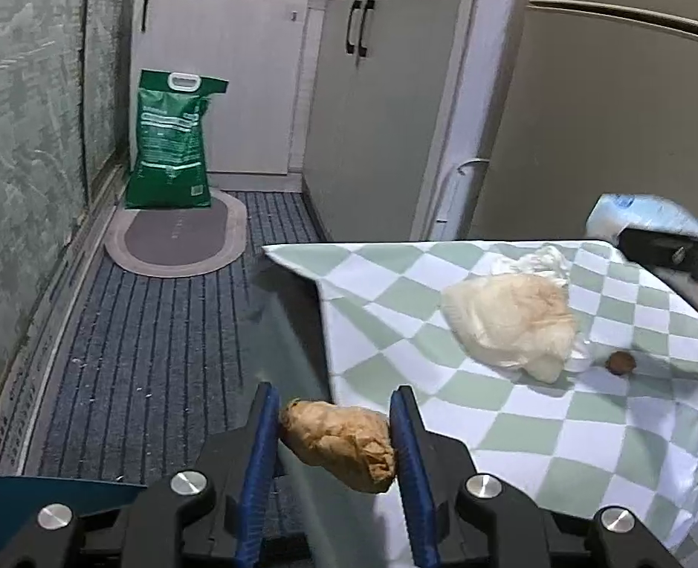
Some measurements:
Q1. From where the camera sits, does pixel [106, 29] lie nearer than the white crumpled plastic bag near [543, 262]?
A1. No

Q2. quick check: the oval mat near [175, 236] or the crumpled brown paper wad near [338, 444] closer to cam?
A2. That would be the crumpled brown paper wad.

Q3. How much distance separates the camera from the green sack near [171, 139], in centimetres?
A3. 121.5 cm or so.

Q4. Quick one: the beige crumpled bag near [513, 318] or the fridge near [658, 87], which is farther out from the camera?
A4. The fridge is deeper.

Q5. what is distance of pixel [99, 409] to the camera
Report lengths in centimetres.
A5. Around 65.2 cm.

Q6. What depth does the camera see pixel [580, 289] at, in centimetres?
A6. 29.3 cm or so.

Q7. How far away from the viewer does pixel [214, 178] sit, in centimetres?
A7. Somewhere near 143.4 cm.

